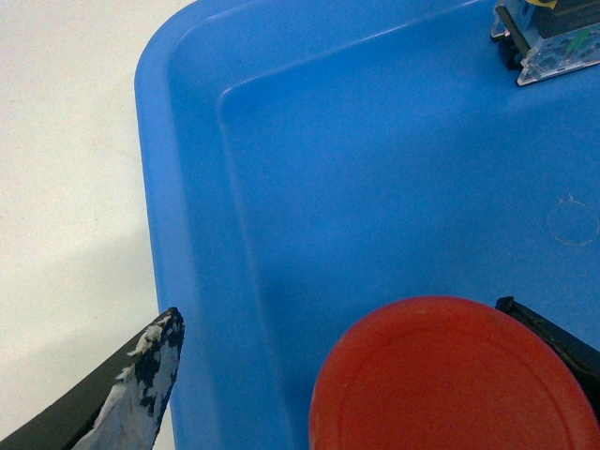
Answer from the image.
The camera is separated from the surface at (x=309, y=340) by 5 in.
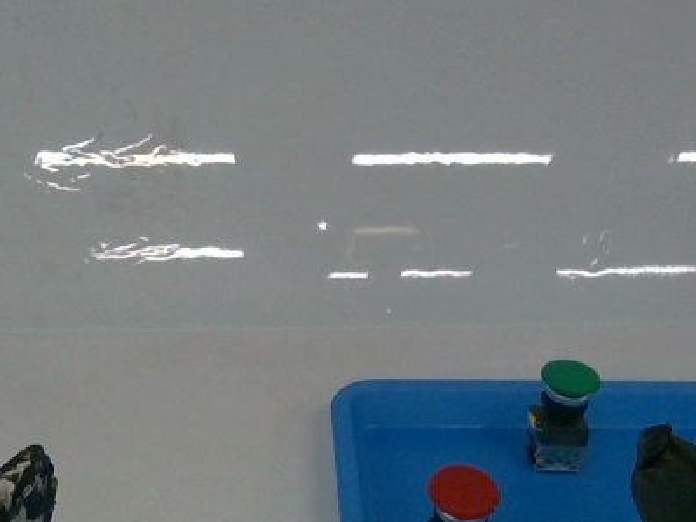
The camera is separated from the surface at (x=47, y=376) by 23 in.
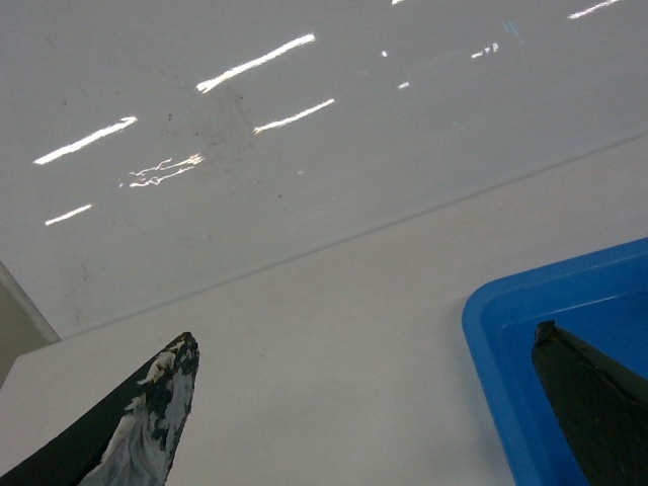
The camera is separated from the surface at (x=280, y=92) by 15 in.
